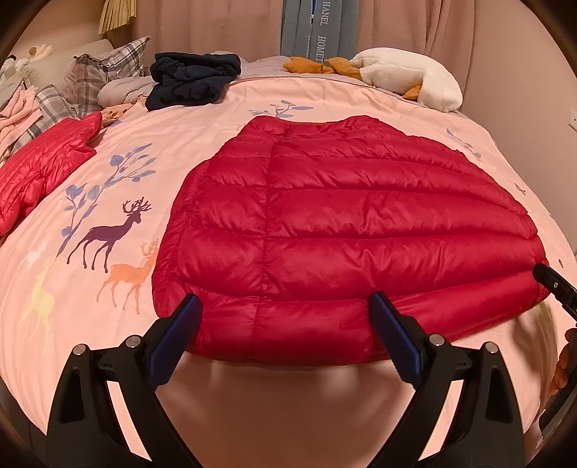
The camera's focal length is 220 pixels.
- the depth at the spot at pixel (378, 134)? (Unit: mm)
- Around 181 mm.
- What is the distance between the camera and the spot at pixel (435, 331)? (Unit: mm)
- Close to 101 mm.
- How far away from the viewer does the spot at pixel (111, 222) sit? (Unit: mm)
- Its depth is about 206 mm.
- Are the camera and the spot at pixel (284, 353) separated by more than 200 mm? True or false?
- False.
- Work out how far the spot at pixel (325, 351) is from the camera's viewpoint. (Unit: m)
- Roughly 0.102 m.
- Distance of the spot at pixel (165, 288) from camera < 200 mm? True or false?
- True.
